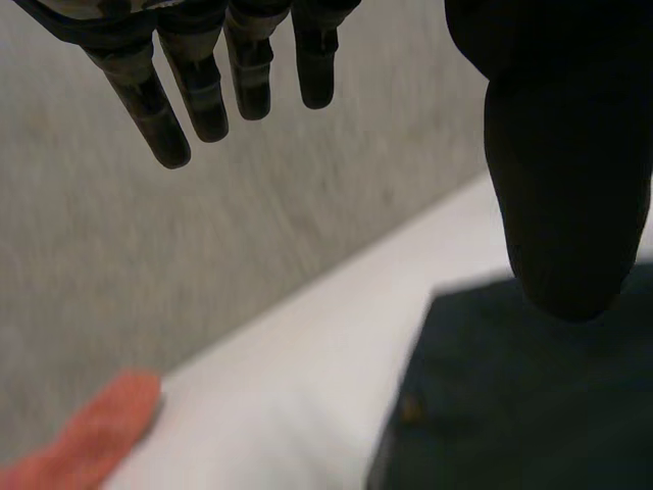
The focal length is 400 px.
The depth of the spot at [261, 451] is 34.4 cm.
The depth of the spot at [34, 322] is 54.8 cm.
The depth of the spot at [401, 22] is 78.3 cm.
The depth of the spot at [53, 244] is 55.4 cm.
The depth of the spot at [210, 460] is 36.3 cm.
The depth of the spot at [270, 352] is 52.9 cm.
